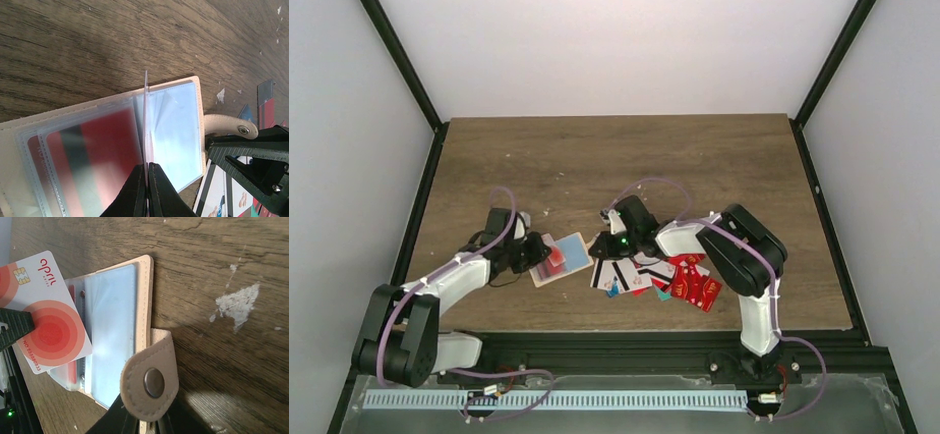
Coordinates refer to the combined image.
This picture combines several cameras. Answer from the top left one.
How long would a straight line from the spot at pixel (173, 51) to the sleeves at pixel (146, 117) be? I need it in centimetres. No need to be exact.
6 centimetres

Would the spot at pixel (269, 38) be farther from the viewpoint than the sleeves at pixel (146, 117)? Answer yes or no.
Yes

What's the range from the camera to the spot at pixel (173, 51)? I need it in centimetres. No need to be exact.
15 centimetres

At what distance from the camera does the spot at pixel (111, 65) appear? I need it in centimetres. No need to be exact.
12 centimetres

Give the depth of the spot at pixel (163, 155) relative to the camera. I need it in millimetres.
146 millimetres

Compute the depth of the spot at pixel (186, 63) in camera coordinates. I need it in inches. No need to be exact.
6 inches

